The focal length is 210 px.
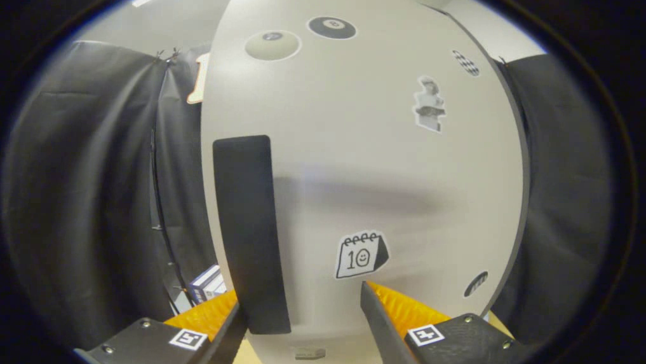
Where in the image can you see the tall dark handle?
(249, 233)

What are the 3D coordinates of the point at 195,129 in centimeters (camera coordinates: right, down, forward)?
(-50.0, -25.8, 69.8)

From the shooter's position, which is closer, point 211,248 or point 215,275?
point 215,275

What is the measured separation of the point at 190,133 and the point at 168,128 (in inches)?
4.98

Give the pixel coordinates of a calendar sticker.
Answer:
[361, 255]

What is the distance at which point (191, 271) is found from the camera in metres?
0.70

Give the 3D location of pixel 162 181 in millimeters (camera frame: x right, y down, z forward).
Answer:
(-660, -28, 677)

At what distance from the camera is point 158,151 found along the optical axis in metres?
0.67

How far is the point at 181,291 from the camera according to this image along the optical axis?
696 millimetres

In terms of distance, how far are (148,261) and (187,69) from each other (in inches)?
39.46

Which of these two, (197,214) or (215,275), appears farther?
(197,214)

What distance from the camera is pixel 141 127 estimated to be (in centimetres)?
57.1

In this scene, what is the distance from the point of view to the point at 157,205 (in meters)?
0.65

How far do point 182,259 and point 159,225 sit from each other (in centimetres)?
20.0

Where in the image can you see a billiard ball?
[331,27]

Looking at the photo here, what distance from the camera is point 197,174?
702 millimetres

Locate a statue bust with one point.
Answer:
(429, 104)

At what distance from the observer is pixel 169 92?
2.219 ft

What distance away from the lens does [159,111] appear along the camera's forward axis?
0.67 m

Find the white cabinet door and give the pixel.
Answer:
(362, 160)

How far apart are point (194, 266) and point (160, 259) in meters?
0.17
